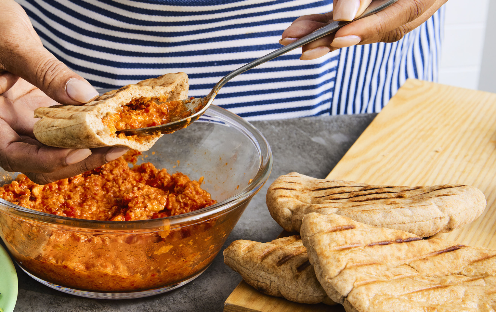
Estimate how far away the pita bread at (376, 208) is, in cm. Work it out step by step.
Edges: (266, 199), (483, 210)
Real span ≈ 14.5 cm
Span in the image = √((483 − 266)² + (210 − 199)²) = 217 px
Focal length ≈ 1050 px
Depth = focal length × real span / span in the image = 1050 × 14.5 / 217 = 70.2 cm
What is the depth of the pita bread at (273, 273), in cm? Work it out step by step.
Edges: (223, 251), (336, 303)
Real span ≈ 7.8 cm
Span in the image = √((336 − 223)² + (303 − 251)²) = 124 px
Depth = focal length × real span / span in the image = 1050 × 7.8 / 124 = 66.0 cm
